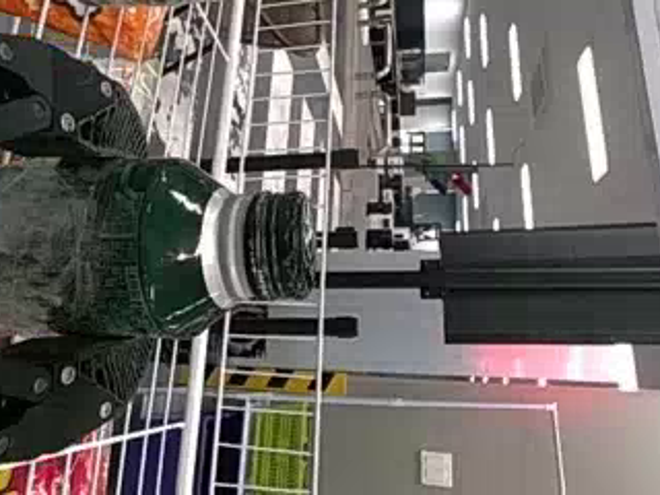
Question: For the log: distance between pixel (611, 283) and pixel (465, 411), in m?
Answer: Around 0.84m.

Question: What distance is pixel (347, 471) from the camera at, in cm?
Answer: Around 184cm.

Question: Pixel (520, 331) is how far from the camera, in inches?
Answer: Around 50in.

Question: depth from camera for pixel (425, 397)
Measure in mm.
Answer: Around 1880mm.

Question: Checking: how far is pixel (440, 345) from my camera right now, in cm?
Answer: Around 193cm.

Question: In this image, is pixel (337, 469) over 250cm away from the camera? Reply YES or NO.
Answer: NO.

